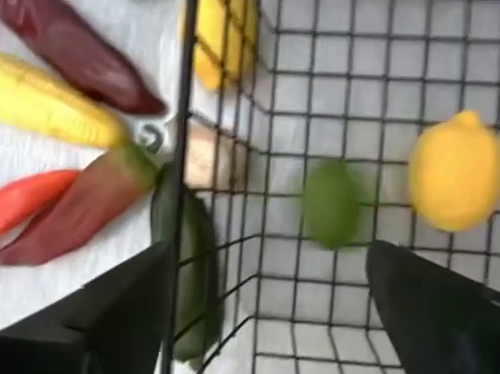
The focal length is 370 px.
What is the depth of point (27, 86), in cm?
23.6
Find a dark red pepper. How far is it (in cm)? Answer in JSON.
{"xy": [77, 206], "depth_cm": 23.7}
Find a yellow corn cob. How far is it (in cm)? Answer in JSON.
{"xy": [25, 96], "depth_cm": 23.6}
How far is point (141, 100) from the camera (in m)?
0.246
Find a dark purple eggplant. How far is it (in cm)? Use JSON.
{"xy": [77, 47], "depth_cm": 23.7}
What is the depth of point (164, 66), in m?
0.265
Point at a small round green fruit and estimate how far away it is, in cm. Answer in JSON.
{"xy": [332, 203], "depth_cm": 23.5}
